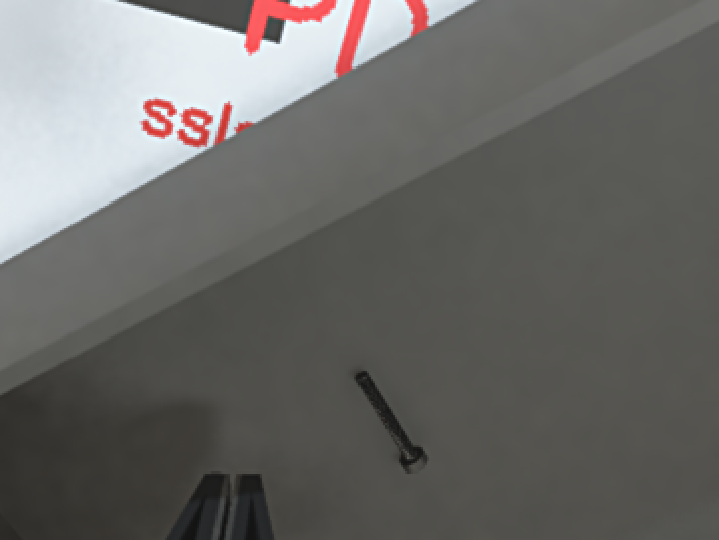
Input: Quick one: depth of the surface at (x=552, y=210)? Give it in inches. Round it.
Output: 7 inches.
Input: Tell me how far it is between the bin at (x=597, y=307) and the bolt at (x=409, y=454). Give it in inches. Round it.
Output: 2 inches.
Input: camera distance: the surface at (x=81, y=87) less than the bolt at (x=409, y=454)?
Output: Yes.
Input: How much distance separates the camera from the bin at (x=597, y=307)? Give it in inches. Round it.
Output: 7 inches.
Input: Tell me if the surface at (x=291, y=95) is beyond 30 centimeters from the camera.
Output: No.
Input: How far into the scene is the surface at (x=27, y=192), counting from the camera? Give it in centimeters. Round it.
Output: 16 centimeters.
